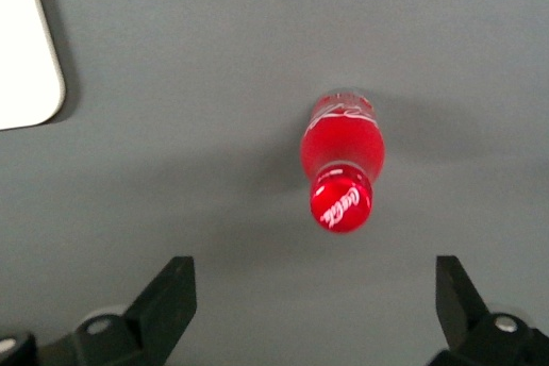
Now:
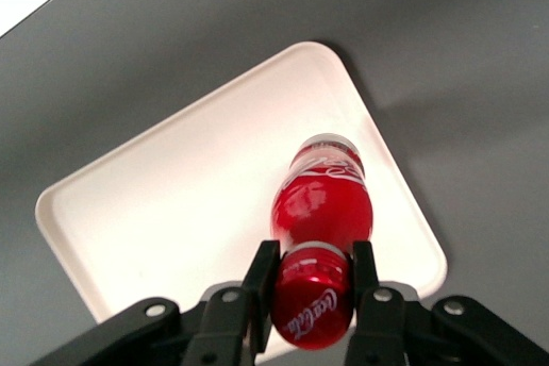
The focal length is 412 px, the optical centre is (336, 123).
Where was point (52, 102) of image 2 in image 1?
out of view
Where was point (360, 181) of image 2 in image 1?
moved
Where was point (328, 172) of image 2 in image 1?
moved
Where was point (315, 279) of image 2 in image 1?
moved
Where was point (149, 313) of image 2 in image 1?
on the gripper
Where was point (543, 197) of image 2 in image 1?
[175, 59]
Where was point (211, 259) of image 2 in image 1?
out of view
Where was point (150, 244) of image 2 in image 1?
out of view
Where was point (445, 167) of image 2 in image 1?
out of view
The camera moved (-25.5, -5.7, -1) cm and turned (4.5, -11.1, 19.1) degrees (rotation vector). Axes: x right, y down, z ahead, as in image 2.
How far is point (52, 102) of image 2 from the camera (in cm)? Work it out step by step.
In image 1: out of view, so can't triangulate
Depth by eye ≈ 40.9 cm
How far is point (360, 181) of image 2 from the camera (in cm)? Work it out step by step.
In image 1: it moved, so can't triangulate
Depth by eye ≈ 19.0 cm
